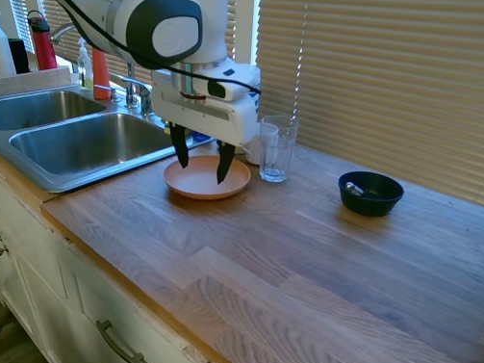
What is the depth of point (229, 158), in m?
0.65
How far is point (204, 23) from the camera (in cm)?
49.2
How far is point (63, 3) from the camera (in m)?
0.49
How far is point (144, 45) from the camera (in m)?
0.45
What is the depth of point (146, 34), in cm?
44.6
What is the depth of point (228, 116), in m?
0.58
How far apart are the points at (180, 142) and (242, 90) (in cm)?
18.4
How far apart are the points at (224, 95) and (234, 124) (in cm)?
5.2
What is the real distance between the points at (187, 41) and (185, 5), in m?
0.04
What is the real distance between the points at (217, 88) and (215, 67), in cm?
3.1
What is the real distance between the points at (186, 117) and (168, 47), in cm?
17.4
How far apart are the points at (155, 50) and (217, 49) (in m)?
0.11
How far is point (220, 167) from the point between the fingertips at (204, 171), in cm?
6.0
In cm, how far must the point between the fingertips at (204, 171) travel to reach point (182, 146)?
6.2
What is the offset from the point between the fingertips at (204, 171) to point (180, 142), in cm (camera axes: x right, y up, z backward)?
-4.3, 5.2, 2.0
